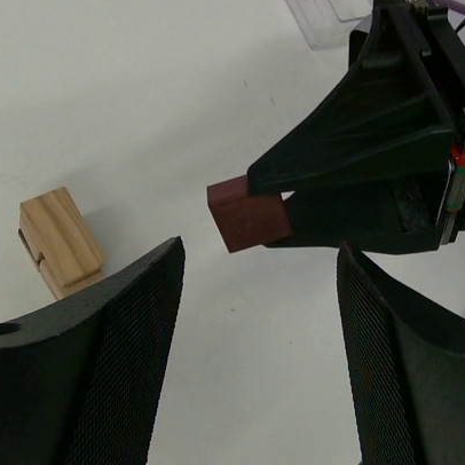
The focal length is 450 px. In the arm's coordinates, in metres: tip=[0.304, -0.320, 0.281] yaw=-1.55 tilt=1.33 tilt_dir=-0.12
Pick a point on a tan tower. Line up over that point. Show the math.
Tan tower: at (61, 242)
Spot straight below the gripper: (112, 327)
Error right in the picture: about -0.053 m
Error up in the picture: about 0.040 m
Picture right, in the arm's axes = (cos(yaw), sin(yaw)) = (cos(-1.55), sin(-1.55)) = (0.021, -1.000)
Picture up, in the arm's axes = (-sin(yaw), cos(yaw)) = (1.000, 0.021)
Move = error right * picture right + error up * picture up = -0.053 * (0.021, -1.000) + 0.040 * (1.000, 0.021) = (0.039, 0.054) m
Target = tip + move = (0.304, -0.320) + (0.039, 0.054) = (0.343, -0.266) m
Length of the move = sqrt(0.039^2 + 0.054^2) = 0.067 m
Already lined up (within 0.02 m)? 0.067 >= 0.02, so no
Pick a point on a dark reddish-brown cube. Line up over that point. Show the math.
Dark reddish-brown cube: at (245, 215)
Spot straight below the gripper: (112, 327)
Error right in the picture: about 0.009 m
Error up in the picture: about 0.023 m
Picture right, in the arm's axes = (cos(yaw), sin(yaw)) = (cos(-1.55), sin(-1.55)) = (0.021, -1.000)
Picture up, in the arm's axes = (-sin(yaw), cos(yaw)) = (1.000, 0.021)
Move = error right * picture right + error up * picture up = 0.009 * (0.021, -1.000) + 0.023 * (1.000, 0.021) = (0.023, -0.009) m
Target = tip + move = (0.304, -0.320) + (0.023, -0.009) = (0.327, -0.329) m
Length of the move = sqrt(0.023^2 + (-0.009)^2) = 0.025 m
Already lined up (within 0.02 m)? 0.025 >= 0.02, so no
